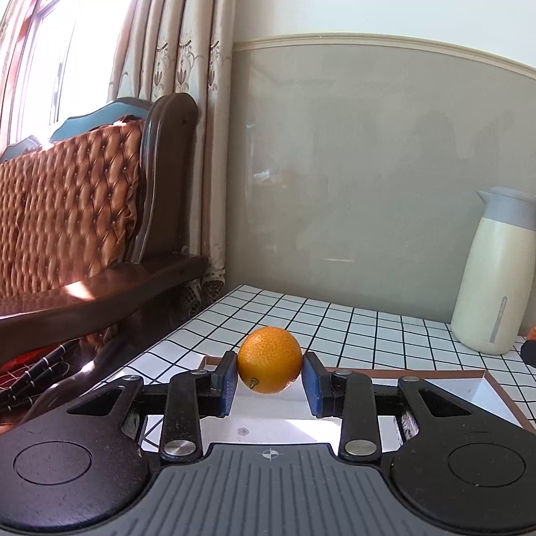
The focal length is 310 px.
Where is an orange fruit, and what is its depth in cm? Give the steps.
Location: (269, 360)
Opposite edges: (244, 382), (293, 337)
Apparent span = sqrt((293 - 244)**2 + (382 - 337)**2) = 67 px
True span ~ 3.2 cm
Distance = focal length * true span / apparent span = 310 * 3.2 / 67 = 14.8 cm
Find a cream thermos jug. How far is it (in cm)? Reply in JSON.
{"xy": [496, 283], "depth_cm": 38.0}
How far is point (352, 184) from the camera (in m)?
0.55
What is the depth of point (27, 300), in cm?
29.2
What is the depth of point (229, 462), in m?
0.06
